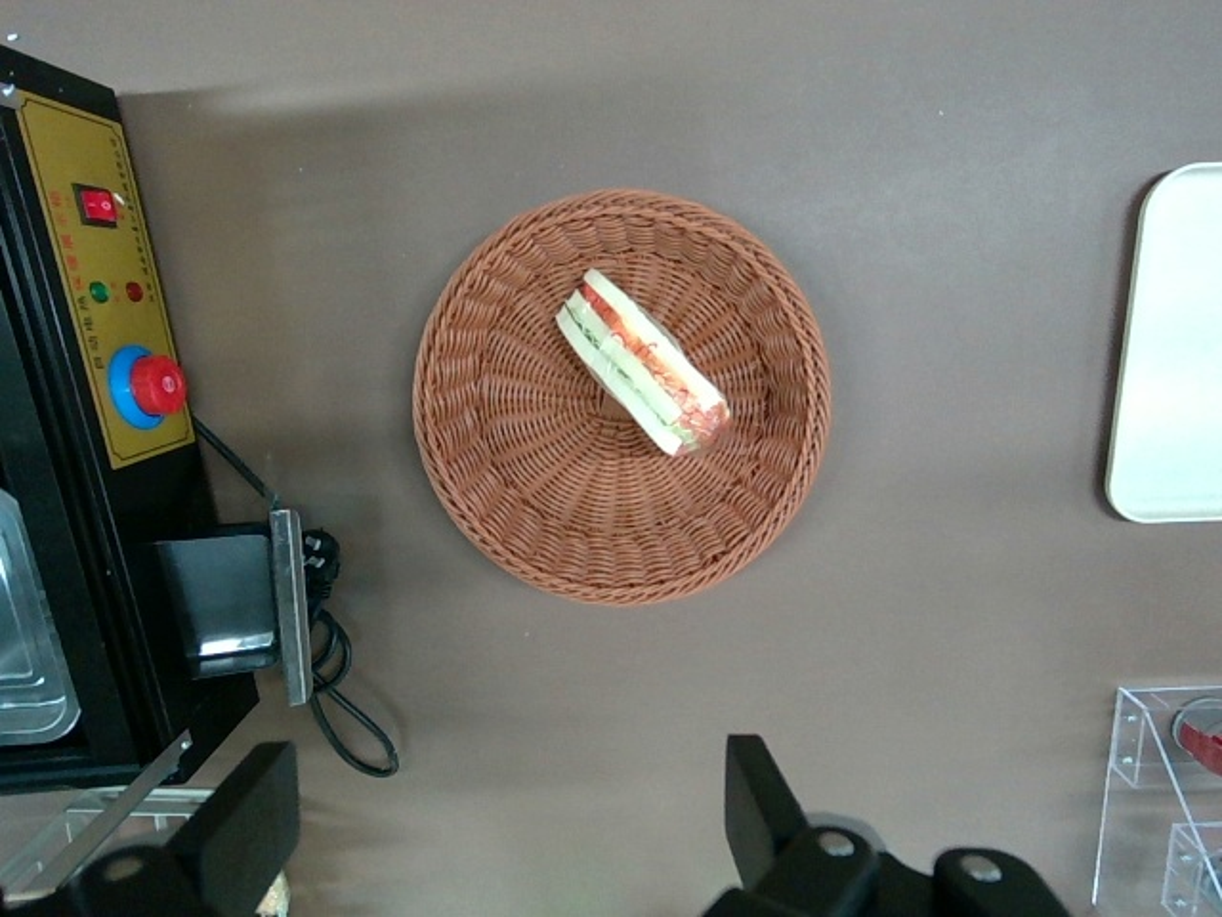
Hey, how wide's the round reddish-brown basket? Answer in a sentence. The round reddish-brown basket is approximately 11.4 inches in width.
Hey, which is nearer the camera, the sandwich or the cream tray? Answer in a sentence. Measured from the camera, the closer of the sandwich and the cream tray is the sandwich.
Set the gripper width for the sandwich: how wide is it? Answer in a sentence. Measured across, the sandwich comes to 2.0 inches.
